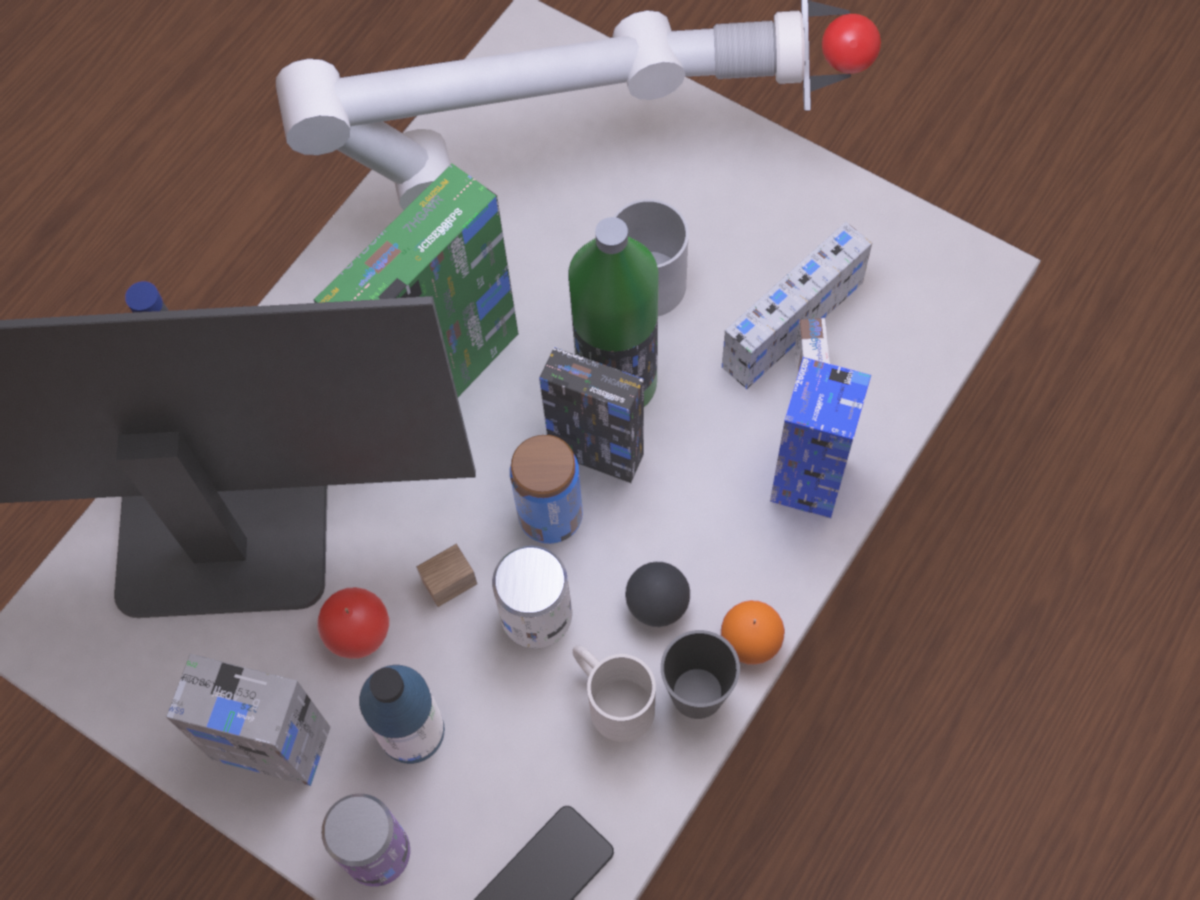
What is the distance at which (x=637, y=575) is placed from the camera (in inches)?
63.79

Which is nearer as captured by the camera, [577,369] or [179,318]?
[179,318]

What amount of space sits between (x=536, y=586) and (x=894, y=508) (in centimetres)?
95.8

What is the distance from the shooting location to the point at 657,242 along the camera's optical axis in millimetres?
1813

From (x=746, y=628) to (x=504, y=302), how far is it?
43.1cm

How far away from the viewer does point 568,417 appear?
1.63 m

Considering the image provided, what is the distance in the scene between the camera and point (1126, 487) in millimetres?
2384

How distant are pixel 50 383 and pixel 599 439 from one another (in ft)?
1.80

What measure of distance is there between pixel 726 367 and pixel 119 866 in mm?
1120

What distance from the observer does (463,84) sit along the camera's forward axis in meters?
1.62

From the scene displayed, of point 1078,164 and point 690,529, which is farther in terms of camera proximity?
point 1078,164

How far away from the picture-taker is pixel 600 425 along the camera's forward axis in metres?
1.62

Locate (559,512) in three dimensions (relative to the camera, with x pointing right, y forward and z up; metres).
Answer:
(-0.041, 1.619, -0.063)

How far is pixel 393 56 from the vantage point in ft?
8.99

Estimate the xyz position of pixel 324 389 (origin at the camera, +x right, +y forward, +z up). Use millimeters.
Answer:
(-238, 1392, 52)

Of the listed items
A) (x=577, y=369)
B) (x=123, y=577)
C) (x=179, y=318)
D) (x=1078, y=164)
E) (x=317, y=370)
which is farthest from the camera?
(x=1078, y=164)

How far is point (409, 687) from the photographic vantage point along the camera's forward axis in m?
1.49
